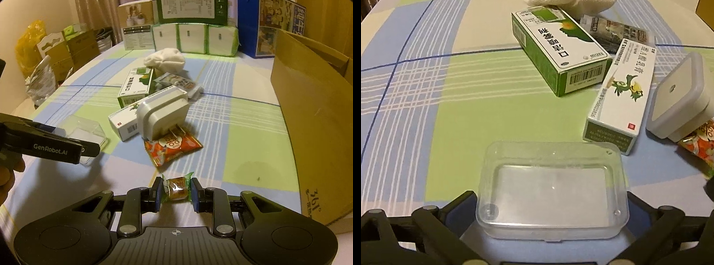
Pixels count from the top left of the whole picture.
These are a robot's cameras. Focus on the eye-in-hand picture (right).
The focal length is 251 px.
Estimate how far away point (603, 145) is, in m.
0.174
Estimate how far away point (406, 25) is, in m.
0.298
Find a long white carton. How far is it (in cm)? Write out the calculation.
Pixel: (617, 99)
Endpoints: (601, 85), (647, 102)
Span in the image = √((647 − 601)² + (102 − 85)²) = 49 px
Actual span ≈ 3.8 cm
Distance = focal length × actual span ÷ span in the image = 251 × 3.8 ÷ 49 = 19.5 cm
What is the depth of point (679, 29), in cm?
30.5
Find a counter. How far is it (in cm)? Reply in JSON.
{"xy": [421, 109], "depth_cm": 21.0}
